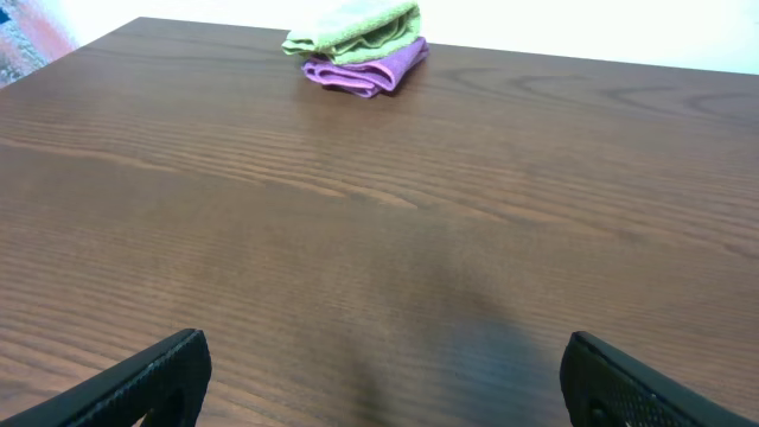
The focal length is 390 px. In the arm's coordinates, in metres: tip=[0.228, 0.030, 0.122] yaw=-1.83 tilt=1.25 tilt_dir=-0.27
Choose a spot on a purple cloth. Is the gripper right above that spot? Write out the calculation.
Purple cloth: at (364, 77)
Where the gripper would land: below the image
Gap right in the image ≈ -0.019 m
Gap up in the image ≈ 0.372 m
Image right, in the arm's axes = (cos(yaw), sin(yaw)) = (cos(-1.83), sin(-1.83)) = (-0.256, -0.967)
Image up, in the arm's axes = (-sin(yaw), cos(yaw)) = (0.967, -0.256)
Move = gap right × image right + gap up × image up = -0.019 × (-0.256, -0.967) + 0.372 × (0.967, -0.256) = (0.365, -0.077) m
Target = tip + move = (0.228, 0.030) + (0.365, -0.077) = (0.593, -0.047) m
Length of the move = √(0.365² + (-0.077)²) = 0.373 m
Lined up (within 0.02 m)? 0.373 ≥ 0.02, so no
